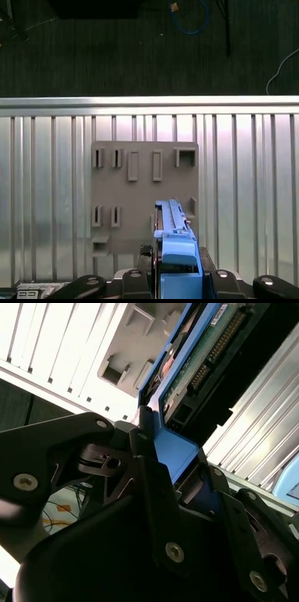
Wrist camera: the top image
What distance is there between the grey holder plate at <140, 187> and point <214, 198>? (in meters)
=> 0.146
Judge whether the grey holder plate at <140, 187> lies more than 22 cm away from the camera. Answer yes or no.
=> yes
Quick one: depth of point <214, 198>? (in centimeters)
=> 48.3
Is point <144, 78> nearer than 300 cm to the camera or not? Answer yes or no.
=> yes
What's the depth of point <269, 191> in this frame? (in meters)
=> 0.482
